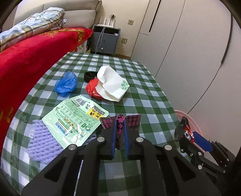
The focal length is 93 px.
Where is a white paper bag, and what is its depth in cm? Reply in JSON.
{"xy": [113, 84], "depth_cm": 23.2}
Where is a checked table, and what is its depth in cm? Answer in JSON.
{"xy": [135, 98], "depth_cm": 28.3}
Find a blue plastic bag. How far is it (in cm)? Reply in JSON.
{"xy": [66, 84], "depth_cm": 21.1}
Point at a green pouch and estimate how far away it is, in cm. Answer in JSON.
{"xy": [75, 119], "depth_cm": 15.2}
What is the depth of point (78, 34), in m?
0.574
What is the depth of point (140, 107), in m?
0.257
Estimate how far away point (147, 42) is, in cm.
89.8
